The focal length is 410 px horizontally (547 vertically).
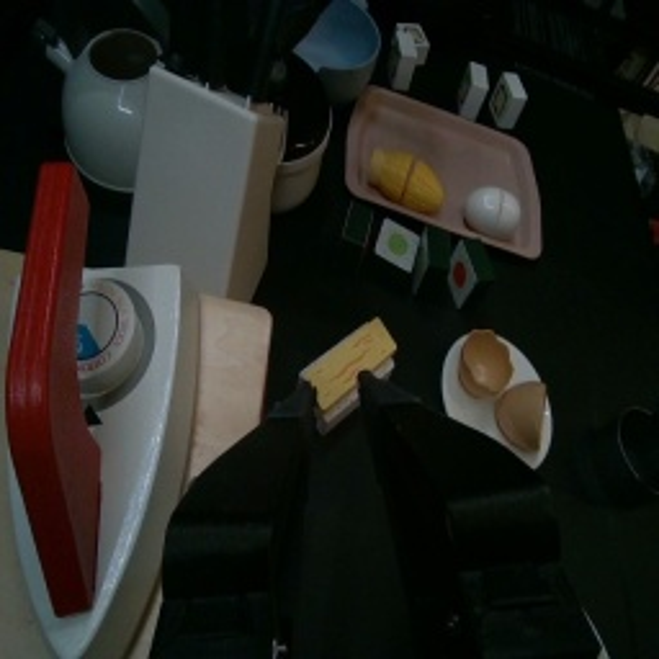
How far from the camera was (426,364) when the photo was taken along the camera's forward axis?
1.284 feet

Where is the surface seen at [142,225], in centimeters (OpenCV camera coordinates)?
(-12.7, -5.4, 27.1)

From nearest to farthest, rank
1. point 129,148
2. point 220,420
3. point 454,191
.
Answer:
point 220,420 → point 129,148 → point 454,191

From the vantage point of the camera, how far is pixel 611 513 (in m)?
0.365

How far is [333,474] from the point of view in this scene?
0.333 meters

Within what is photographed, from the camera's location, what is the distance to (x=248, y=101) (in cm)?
23.9

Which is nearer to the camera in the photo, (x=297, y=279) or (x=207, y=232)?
(x=207, y=232)

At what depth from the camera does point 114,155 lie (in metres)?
0.360

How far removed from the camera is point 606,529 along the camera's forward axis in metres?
0.358

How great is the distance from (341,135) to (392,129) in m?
0.074

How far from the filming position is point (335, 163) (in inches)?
18.68

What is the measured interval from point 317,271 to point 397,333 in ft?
0.305

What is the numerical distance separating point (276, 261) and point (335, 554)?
21.3 centimetres

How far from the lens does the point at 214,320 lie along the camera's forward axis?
0.195 meters

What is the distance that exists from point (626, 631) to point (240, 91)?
421mm

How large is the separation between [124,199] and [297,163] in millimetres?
176

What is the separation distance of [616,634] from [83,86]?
558 millimetres

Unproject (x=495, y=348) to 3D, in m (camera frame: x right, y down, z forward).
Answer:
(0.149, 0.011, 0.364)

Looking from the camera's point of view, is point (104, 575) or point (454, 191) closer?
point (104, 575)

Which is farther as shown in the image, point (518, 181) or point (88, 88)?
point (518, 181)

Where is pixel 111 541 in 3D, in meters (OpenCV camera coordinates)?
(-0.073, 0.052, 0.133)

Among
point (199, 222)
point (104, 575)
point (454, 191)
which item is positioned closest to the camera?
point (104, 575)

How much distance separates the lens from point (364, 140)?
1.645 ft
